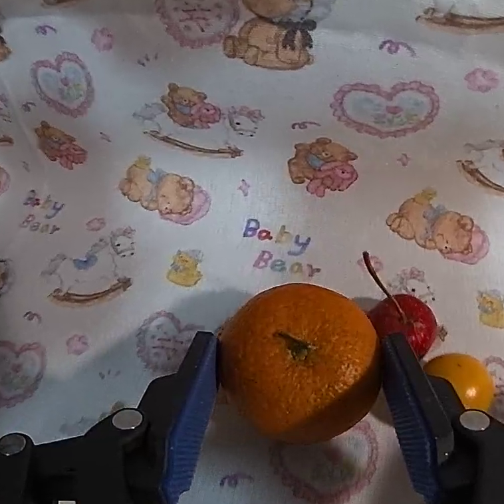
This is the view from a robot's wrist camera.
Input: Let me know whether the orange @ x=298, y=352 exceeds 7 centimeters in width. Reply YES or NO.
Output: NO
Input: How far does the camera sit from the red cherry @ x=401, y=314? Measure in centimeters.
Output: About 13.7 centimeters from the camera.
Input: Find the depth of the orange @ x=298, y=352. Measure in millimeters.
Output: The depth is 106 millimeters.
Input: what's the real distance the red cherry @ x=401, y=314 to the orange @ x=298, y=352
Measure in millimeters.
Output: Somewhere around 48 millimeters.
